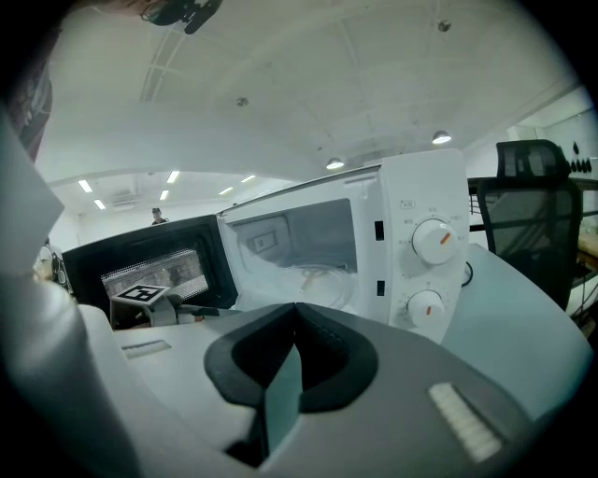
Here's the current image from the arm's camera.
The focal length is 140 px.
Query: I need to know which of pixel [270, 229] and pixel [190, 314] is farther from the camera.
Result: pixel [270, 229]
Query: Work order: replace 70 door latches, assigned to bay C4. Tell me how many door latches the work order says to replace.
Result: The work order says to replace 70 door latches.
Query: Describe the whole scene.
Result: A wide-angle view from just behind a gripper shows a white microwave with its door open, standing on a pale table. A black mesh chair is on the right, and the room behind has a white ceiling with several lights on. A person's head is visible in the distance beyond the microwave.
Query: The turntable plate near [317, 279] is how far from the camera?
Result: ~341 mm
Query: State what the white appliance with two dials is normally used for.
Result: Heating or cooking food.
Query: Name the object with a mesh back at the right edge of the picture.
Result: It is a black office chair with a headrest.
